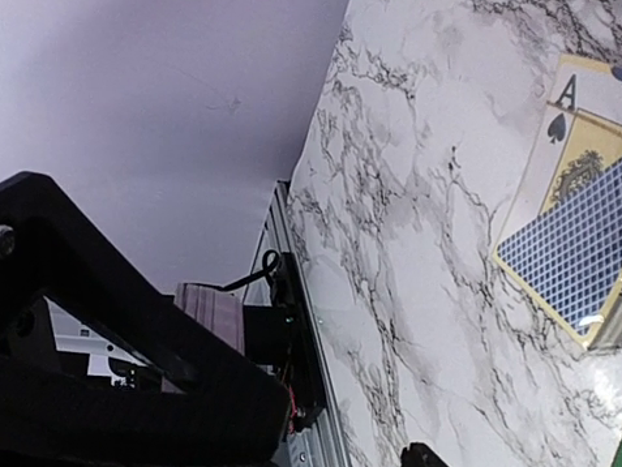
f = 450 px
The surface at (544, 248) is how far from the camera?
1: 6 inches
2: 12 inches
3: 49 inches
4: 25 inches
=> 1
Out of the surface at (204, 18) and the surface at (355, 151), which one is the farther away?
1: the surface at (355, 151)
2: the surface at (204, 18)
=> 2
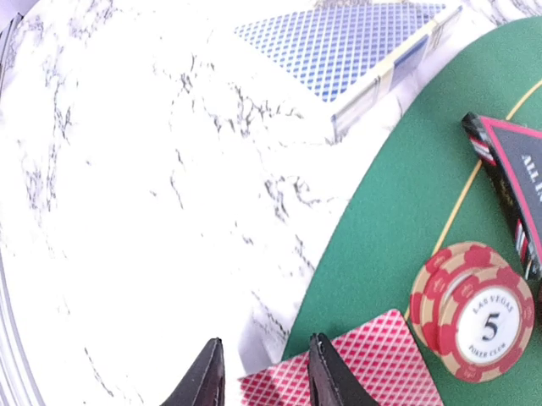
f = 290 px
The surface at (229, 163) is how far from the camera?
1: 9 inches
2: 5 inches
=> 2
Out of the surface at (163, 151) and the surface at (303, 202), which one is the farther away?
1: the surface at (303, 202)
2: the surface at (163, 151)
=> 2
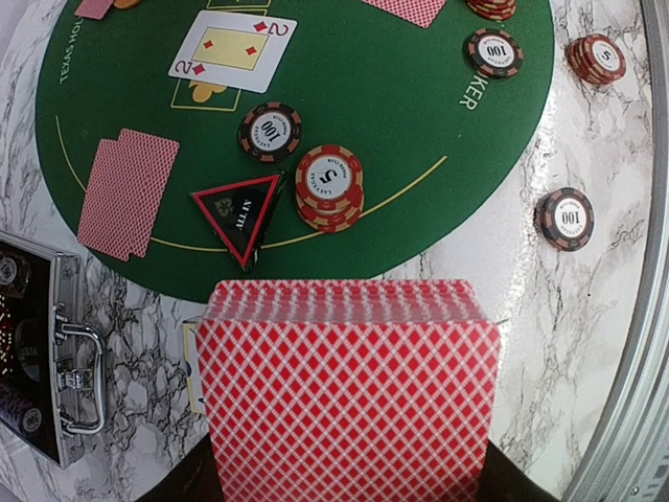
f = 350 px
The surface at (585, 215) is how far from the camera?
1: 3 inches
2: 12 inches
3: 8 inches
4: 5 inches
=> 3
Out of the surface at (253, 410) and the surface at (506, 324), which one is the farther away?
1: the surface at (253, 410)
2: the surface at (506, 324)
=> 2
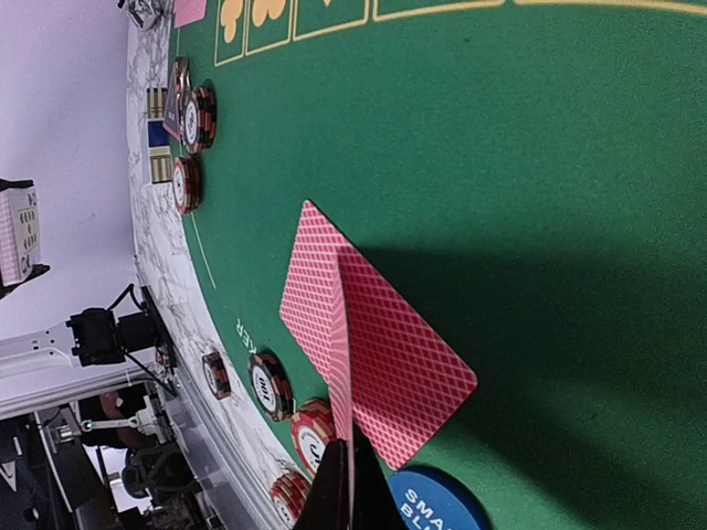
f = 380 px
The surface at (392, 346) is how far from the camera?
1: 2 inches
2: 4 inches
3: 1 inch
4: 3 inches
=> 2
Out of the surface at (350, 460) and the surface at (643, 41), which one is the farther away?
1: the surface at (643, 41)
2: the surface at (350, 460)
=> 2
